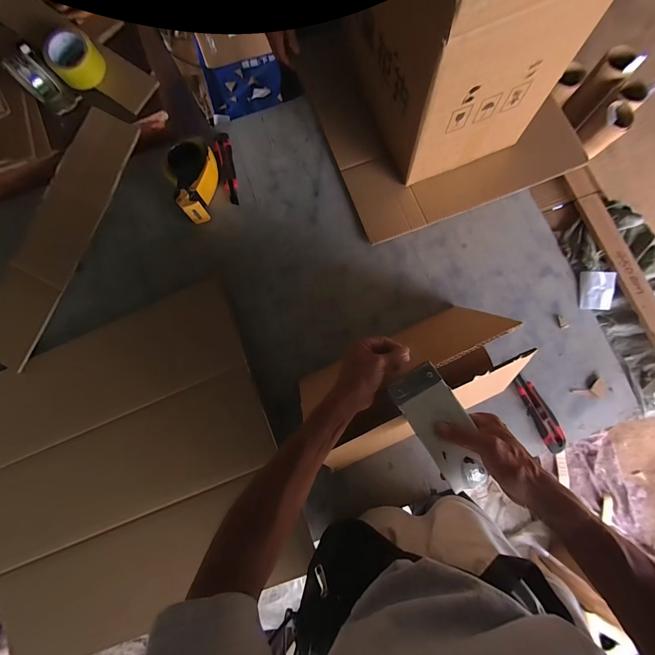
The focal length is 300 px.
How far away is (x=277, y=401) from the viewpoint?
2.038ft

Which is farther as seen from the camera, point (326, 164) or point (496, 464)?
point (326, 164)

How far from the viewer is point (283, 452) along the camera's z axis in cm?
36.4

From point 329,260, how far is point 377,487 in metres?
0.477

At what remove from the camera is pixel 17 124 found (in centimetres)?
61.2

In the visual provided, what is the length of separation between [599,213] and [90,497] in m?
1.230

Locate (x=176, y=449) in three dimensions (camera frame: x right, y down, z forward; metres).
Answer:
(-0.376, 0.304, 0.751)

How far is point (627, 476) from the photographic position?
1264mm

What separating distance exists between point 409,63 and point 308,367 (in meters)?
0.559

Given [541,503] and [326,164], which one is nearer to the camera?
[541,503]

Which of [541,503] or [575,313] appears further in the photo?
[575,313]

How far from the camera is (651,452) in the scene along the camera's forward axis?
127.1 centimetres

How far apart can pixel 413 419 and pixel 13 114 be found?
0.950 m

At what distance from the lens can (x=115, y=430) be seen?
66.8 centimetres

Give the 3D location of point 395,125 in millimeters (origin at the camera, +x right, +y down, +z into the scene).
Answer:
(135, -398, 593)

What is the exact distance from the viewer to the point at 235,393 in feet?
2.707

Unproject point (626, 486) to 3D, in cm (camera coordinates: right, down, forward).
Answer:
(124.6, 66.3, 125.7)

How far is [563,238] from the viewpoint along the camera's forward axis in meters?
0.644

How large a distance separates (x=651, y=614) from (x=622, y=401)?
45.7 centimetres

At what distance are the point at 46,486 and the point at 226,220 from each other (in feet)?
2.118

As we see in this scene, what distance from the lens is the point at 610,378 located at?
0.597 metres
